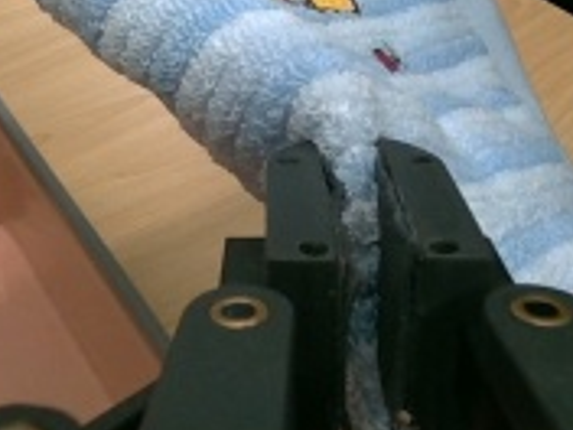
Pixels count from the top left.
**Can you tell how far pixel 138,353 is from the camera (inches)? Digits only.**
9.4

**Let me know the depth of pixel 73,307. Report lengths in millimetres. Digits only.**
293

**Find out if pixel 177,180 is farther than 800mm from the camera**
No.

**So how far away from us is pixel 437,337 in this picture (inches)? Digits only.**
3.1

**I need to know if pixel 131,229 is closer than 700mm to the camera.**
Yes.

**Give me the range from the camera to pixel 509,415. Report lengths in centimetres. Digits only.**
6.5

